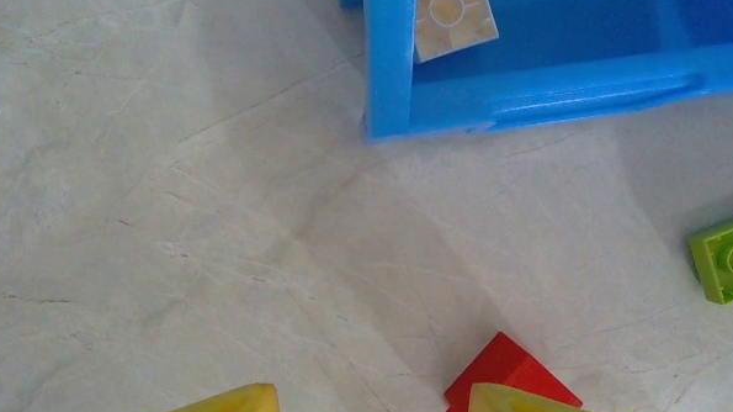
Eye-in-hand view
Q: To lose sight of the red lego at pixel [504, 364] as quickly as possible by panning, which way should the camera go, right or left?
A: Left.
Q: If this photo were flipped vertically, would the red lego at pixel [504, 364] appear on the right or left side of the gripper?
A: Right.
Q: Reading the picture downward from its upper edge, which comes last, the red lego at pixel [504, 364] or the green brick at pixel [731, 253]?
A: The red lego.
